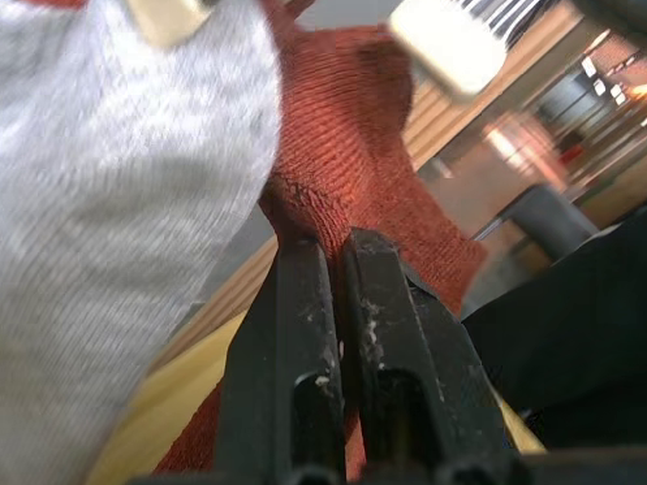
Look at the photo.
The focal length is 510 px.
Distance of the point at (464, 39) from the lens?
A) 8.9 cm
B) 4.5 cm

A

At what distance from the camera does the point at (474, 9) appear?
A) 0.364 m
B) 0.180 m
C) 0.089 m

C

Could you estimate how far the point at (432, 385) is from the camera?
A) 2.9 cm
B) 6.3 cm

B

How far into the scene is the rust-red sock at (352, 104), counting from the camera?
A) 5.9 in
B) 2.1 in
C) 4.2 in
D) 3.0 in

C

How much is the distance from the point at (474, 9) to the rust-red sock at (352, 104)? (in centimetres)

2.9 cm

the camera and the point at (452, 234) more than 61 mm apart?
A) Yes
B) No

A

